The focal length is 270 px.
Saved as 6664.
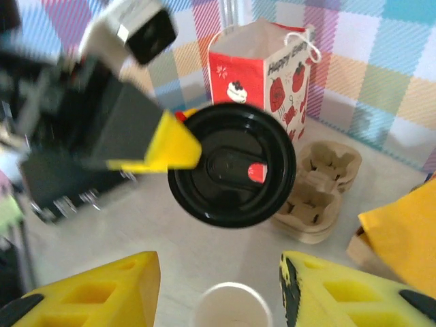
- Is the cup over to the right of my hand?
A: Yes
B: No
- A: Yes
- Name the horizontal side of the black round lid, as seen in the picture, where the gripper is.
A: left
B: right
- A: left
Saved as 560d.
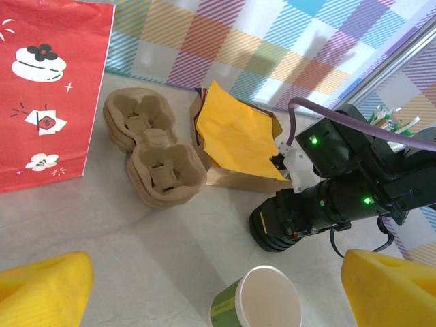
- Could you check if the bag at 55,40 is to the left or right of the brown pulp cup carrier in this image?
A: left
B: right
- A: left
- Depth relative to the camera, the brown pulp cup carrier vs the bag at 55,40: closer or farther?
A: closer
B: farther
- B: farther
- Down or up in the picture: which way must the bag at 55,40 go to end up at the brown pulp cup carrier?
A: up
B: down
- B: down
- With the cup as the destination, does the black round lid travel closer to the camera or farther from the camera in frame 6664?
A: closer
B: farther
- B: farther
